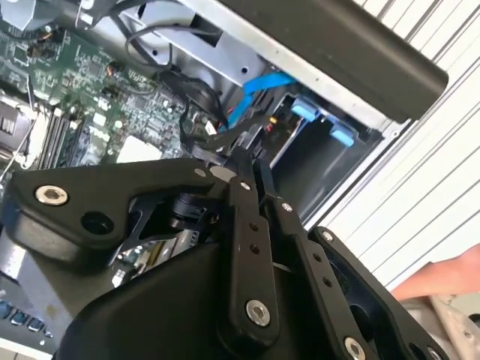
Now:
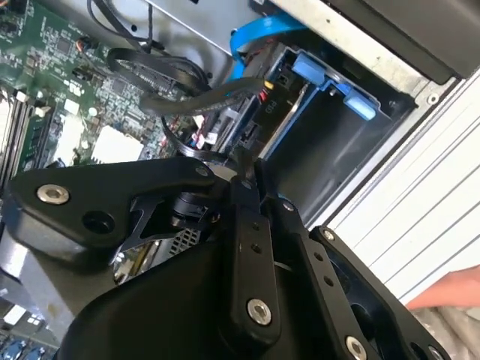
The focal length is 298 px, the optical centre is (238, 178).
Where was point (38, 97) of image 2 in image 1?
[71, 111]
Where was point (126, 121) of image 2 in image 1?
[146, 131]
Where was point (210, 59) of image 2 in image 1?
[220, 80]
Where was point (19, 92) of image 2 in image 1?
[56, 108]
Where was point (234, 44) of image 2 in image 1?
[247, 90]
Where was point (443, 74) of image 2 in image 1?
[402, 117]
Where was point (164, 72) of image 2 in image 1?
[181, 91]
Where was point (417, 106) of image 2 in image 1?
[384, 138]
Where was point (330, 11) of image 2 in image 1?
[318, 72]
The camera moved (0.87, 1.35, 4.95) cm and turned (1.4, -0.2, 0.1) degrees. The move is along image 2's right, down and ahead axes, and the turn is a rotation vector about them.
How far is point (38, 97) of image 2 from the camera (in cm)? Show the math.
Same point in image 1: (71, 111)
Lens distortion: small
Corrected for the turn = (71, 111) rotated by (-1.4, 0.2, -0.1) degrees = (73, 119)
Parallax in x = 73 − 38 = 35 px
Pixels from centre = 73 − 238 = -165 px
Depth = (focal length × move right − pixels from centre × move ahead) / parallax = (298 × 0.87 − (-165) × 4.95) / 35 = (259.26 − (-816.75)) / 35 = 1076.01 / 35 = 30.7 cm
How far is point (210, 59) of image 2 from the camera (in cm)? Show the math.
Same point in image 1: (220, 80)
Lens distortion: small
Corrected for the turn = (220, 80) rotated by (-1.4, 0.2, -0.1) degrees = (221, 88)
Parallax in y = 88 − 59 = 29 px
Pixels from centre = 88 − 178 = -90 px
Depth = (focal length × move down − pixels from centre × move ahead) / parallax = (298 × 1.35 − (-90) × 4.95) / 29 = (402.3 − (-445.5)) / 29 = 847.8 / 29 = 29.2 cm
